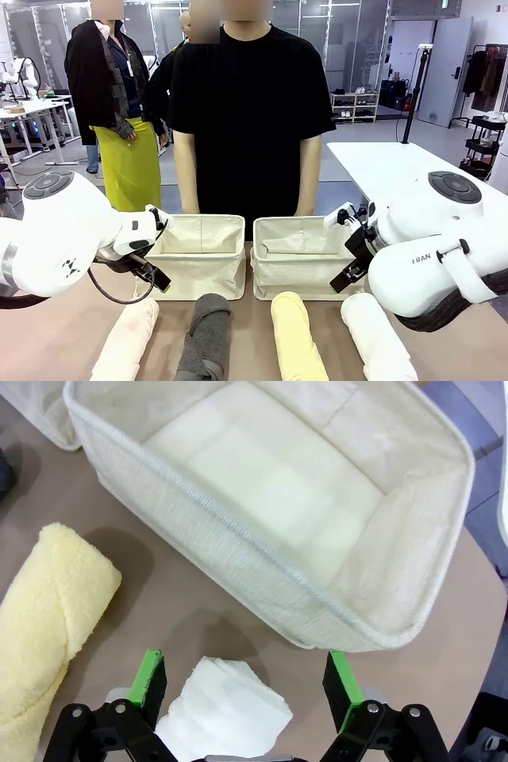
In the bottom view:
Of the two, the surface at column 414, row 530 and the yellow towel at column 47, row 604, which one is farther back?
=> surface at column 414, row 530
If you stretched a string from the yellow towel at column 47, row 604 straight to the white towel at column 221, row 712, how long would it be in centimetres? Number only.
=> 14.0
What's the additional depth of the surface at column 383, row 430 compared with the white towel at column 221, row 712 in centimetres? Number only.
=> 7.7
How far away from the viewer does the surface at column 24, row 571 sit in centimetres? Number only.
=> 15.6
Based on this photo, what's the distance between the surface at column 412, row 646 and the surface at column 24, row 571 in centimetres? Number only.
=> 36.6
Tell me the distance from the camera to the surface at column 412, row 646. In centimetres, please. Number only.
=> 28.3
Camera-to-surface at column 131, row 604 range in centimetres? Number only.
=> 23.2
